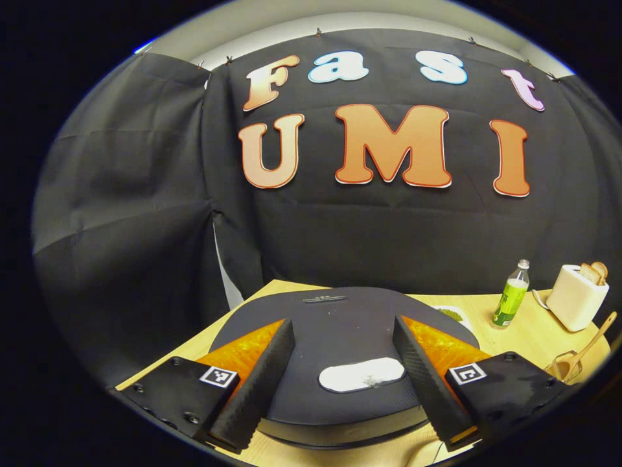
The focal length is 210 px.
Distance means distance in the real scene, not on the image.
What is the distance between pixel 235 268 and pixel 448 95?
128.6cm

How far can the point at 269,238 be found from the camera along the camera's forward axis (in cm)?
87.3

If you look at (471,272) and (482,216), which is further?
(471,272)

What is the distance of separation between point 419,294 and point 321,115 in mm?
804

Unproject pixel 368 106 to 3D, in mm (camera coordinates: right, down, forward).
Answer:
(174, -476, 544)

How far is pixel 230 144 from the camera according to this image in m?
0.850

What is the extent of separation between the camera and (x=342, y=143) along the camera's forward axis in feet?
2.035

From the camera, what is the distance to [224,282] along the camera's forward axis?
3.360 ft

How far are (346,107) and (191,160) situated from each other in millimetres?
750

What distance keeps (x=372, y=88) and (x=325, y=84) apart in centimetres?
17.8

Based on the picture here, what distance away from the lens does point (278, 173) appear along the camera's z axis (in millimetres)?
761

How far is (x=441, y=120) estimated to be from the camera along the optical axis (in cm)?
46.0

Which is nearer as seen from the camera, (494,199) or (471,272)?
(494,199)

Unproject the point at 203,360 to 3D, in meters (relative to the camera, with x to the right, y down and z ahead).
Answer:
(-0.066, 0.082, 0.087)

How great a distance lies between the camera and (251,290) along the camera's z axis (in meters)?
1.093

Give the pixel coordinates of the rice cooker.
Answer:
[325,337]

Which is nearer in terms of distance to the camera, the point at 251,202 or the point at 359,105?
the point at 359,105

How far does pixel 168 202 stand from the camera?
724 mm
